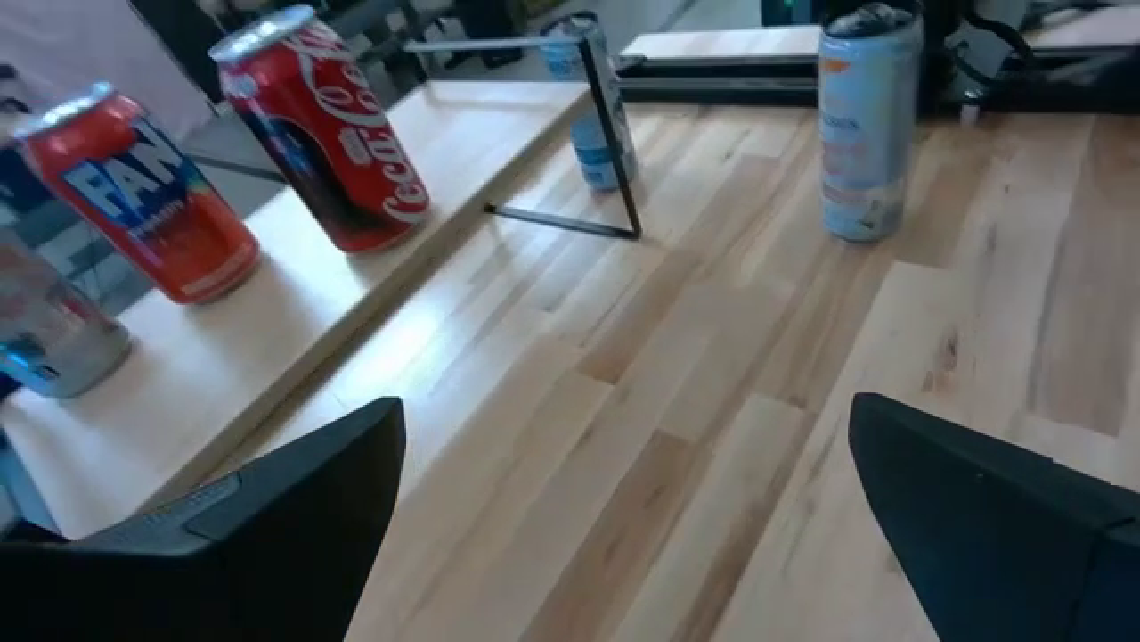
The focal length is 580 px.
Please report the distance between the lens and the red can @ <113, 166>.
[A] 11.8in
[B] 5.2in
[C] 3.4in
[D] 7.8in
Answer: A
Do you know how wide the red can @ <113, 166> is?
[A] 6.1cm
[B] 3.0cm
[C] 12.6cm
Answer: A
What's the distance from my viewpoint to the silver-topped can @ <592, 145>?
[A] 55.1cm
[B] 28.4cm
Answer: A
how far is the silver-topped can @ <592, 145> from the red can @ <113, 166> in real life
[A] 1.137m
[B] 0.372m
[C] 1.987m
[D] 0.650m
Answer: B
